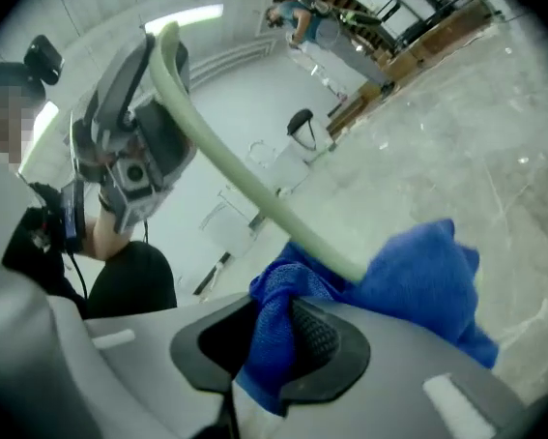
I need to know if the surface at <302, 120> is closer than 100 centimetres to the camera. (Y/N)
N.
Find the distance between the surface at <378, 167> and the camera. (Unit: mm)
451
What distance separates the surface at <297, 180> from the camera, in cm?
160.0
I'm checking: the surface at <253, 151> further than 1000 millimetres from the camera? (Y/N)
Y.
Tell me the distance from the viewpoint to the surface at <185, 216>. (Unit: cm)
186.5
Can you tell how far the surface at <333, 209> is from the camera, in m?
0.543
